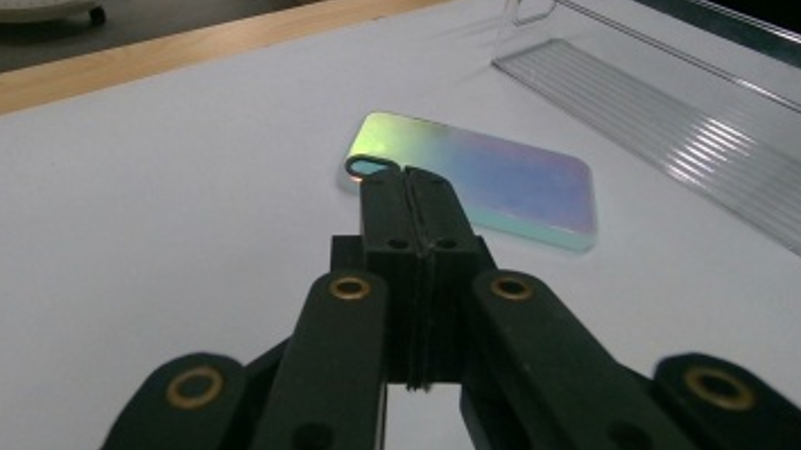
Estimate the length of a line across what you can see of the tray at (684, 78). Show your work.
Physical size: about 12.1 cm
Opposite edges: (645, 159), (733, 12)
Size in pixels = sqrt((733 - 645)^2 + (159 - 12)^2) = 171 px
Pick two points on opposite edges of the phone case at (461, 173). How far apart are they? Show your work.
Physical size: about 14.4 cm
Opposite edges: (354, 144), (594, 209)
Size in pixels = sqrt((594 - 354)^2 + (209 - 144)^2) = 249 px
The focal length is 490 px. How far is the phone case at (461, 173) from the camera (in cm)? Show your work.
Depth = focal length * physical size / size in pixels = 490 * 14.4 / 249 = 28.3 cm
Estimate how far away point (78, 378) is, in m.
0.20
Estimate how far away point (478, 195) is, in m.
0.28
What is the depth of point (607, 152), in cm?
32.9
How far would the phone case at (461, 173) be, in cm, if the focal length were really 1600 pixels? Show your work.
Depth = focal length * physical size / size in pixels = 1600 * 14.4 / 249 = 92.5 cm
